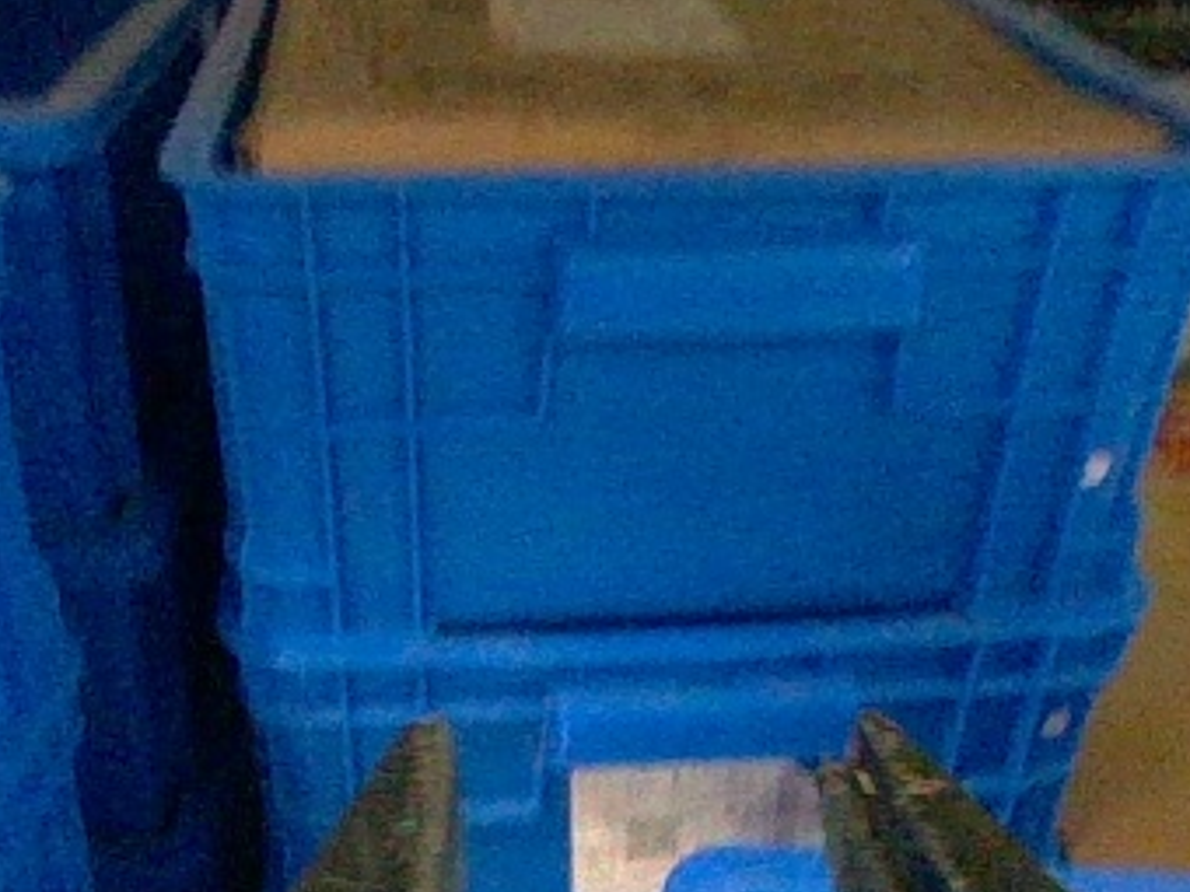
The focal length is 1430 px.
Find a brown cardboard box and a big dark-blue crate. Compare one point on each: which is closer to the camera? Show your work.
Brown cardboard box: at (442, 43), depth ≈ 53.8 cm
Big dark-blue crate: at (544, 708), depth ≈ 47.4 cm
Depths: 47.4 < 53.8
Closer: big dark-blue crate
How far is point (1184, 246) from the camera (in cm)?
43.0
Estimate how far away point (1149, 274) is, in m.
0.433
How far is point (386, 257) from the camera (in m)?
0.405
